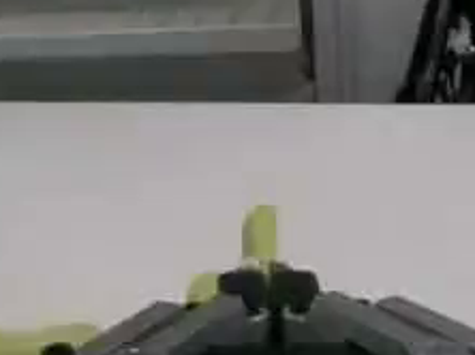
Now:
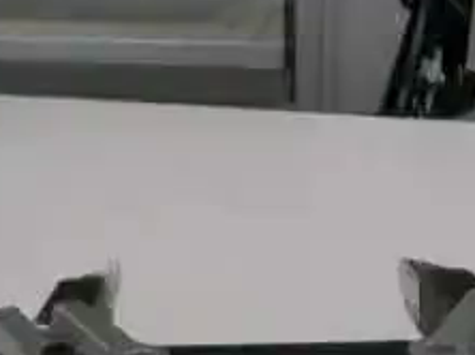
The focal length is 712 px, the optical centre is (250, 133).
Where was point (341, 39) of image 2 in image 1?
[358, 13]
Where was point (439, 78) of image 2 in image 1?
[468, 49]
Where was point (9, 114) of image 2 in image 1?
[7, 123]
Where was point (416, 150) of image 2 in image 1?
[463, 141]
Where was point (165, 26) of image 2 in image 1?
[174, 11]
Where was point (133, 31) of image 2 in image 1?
[140, 18]
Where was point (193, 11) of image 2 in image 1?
out of view
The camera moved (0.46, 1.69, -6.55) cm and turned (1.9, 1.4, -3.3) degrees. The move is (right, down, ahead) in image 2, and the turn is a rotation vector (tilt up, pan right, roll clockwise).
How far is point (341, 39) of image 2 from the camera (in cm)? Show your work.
In image 1: (358, 13)
Lens distortion: small
Without the rotation = (358, 13) rotated by (-1.9, -1.4, 3.3) degrees = (346, 43)
Parallax in x = 346 − 341 = 5 px, too small to triangulate
Estimated depth ≈ 155.6 cm
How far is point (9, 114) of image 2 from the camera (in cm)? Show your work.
In image 1: (7, 123)
Lens distortion: small
Without the rotation = (7, 123) rotated by (-1.9, -1.4, 3.3) degrees = (-12, 132)
Parallax in x = -12 − 9 = -21 px
Pixels from centre = -12 − 250 = -262 px
Depth = (focal length × move right − pixels from centre × move ahead) ÷ parallax = (712 × 0.46 − (-262) × (-6.55)) ÷ (-21) = (327.52 − 1716.1) ÷ (-21) = -1388.58 ÷ (-21) = 66.1 cm
